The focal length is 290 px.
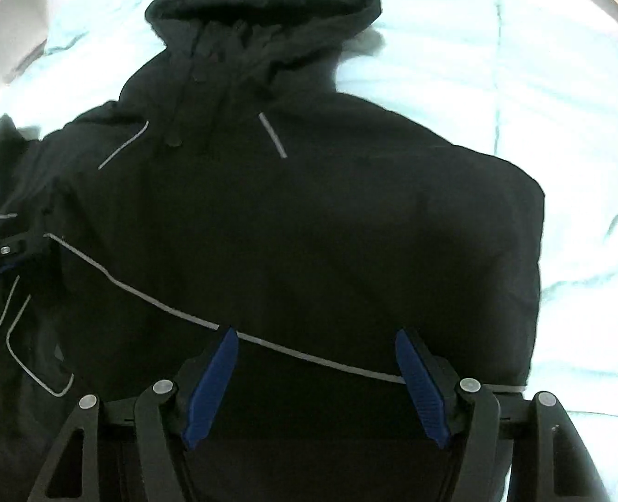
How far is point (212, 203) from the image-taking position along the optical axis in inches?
7.10

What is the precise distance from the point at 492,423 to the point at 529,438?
0.066 feet

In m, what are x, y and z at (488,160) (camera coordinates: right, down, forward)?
(0.128, -0.066, 0.165)

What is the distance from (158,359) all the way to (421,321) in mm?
159

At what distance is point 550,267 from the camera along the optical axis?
0.165 m

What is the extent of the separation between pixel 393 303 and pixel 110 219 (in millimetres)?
216

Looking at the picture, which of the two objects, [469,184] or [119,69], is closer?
[469,184]

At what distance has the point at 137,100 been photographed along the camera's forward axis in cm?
21.9

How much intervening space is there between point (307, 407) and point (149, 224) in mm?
161

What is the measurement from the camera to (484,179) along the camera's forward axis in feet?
0.525

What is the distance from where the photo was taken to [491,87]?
0.231 metres

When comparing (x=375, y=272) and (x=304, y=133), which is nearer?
(x=375, y=272)

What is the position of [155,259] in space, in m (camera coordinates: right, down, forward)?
(-0.105, 0.005, 0.173)

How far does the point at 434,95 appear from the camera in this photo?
0.233 m

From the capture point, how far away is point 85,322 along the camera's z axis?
0.526ft

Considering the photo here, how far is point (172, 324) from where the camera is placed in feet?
0.520

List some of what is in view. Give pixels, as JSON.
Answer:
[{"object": "pale mint bedsheet", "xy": [597, 179]}]

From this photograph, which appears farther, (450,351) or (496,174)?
(496,174)
